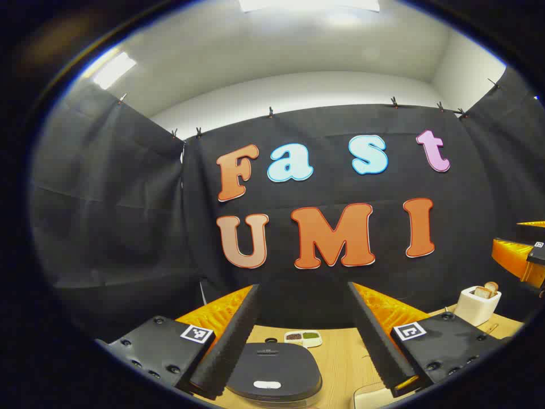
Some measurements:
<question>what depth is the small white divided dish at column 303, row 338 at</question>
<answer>about 0.588 metres</answer>
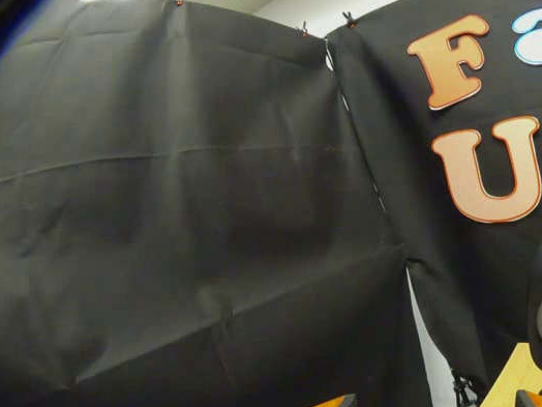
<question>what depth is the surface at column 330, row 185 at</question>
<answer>about 0.979 metres</answer>
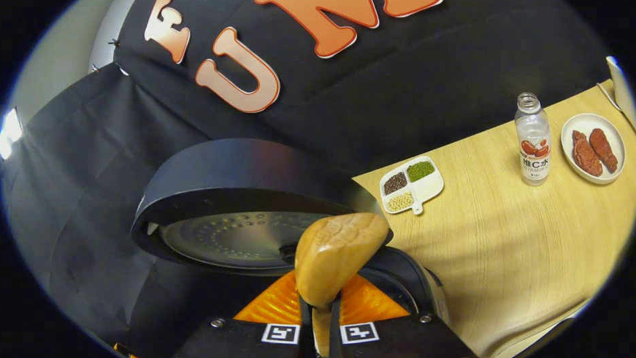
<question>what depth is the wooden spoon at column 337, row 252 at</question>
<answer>about 0.080 metres</answer>
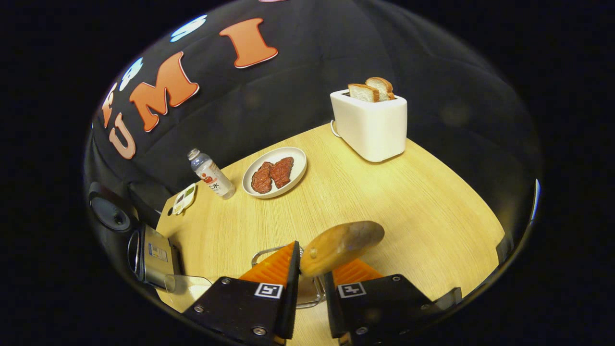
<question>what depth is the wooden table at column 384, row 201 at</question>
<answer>about 0.267 metres</answer>
